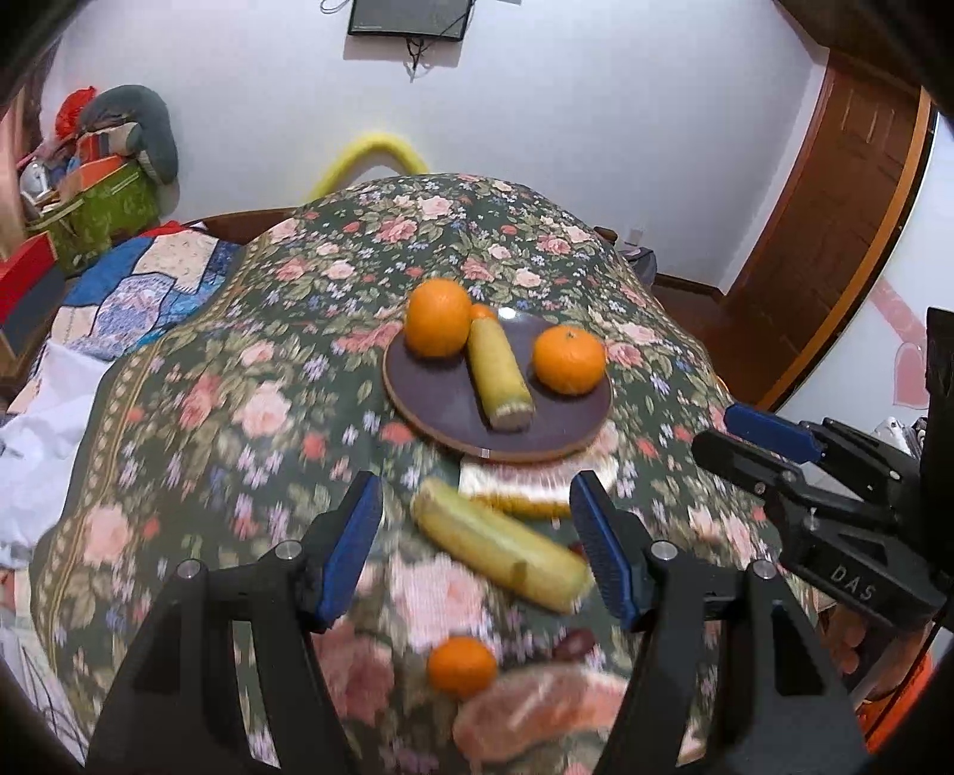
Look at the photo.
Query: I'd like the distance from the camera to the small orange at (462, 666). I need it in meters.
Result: 0.134m
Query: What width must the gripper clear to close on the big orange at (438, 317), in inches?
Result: 2.1in
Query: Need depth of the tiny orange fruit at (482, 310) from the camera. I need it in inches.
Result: 13.0in
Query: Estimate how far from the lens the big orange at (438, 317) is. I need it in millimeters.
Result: 280mm
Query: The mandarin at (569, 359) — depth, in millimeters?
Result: 282mm
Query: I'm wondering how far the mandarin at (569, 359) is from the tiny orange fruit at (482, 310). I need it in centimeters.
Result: 9.6cm
